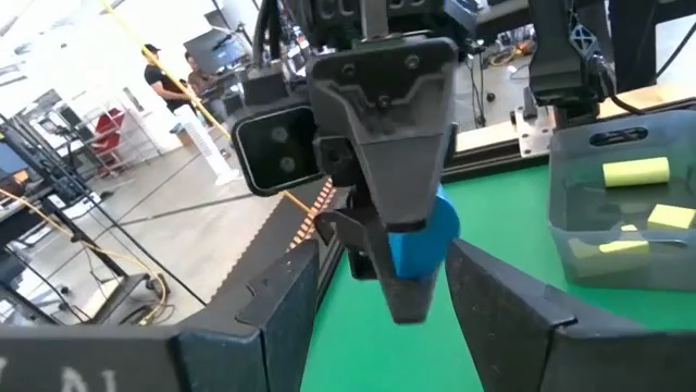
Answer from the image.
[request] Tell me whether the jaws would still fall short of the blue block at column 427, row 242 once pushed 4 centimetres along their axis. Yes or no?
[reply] no
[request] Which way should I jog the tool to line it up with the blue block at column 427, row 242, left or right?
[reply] right
